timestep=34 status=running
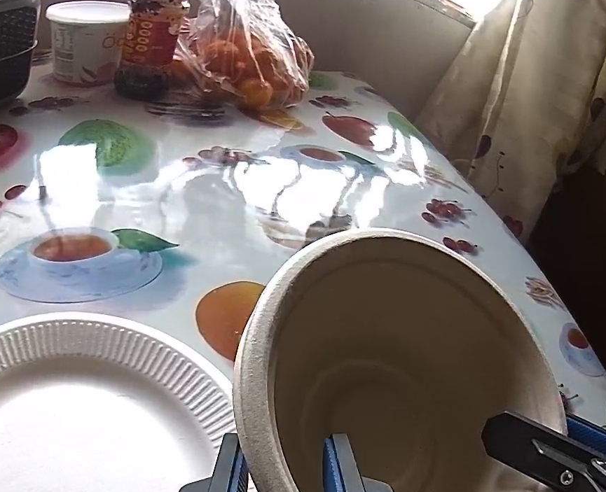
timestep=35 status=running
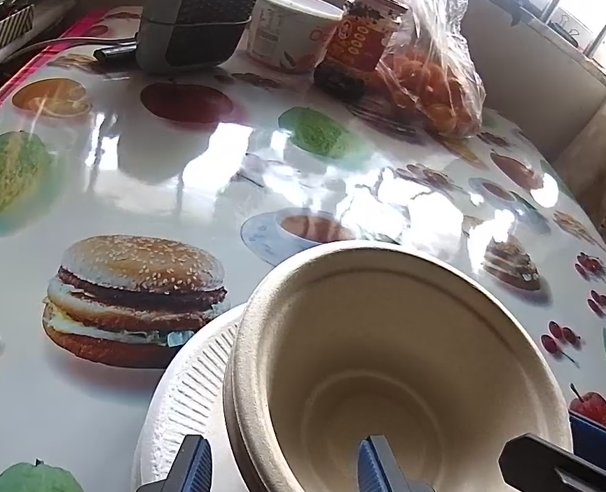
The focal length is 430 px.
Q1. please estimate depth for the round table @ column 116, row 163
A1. Approximately 27.1 centimeters.

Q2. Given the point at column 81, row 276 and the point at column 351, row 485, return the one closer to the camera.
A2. The point at column 351, row 485.

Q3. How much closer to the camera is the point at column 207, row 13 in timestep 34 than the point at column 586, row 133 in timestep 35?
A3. 29.7 centimeters.

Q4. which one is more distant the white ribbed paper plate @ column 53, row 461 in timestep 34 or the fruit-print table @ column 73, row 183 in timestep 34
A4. The fruit-print table.

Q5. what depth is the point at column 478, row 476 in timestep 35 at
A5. Approximately 14.2 centimeters.

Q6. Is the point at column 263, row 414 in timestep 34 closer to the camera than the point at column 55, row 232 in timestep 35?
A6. Yep.

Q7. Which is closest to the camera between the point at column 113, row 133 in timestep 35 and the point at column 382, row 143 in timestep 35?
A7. The point at column 113, row 133 in timestep 35.

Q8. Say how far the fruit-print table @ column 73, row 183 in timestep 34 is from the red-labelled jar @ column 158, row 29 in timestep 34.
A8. Approximately 20.5 centimeters.

